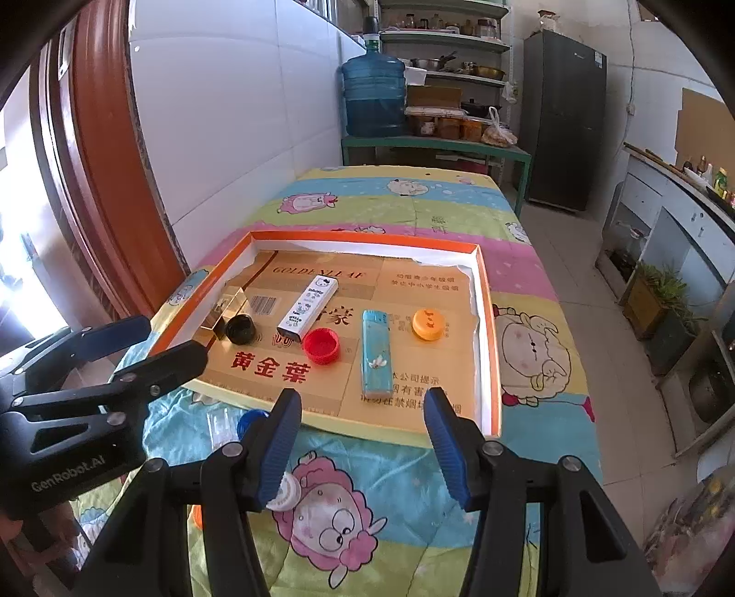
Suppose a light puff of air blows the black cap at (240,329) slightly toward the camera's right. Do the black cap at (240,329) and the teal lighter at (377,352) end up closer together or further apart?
Closer together.
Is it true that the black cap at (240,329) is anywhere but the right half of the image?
Yes.
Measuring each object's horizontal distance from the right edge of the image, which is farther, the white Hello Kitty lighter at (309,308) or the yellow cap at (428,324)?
The white Hello Kitty lighter.
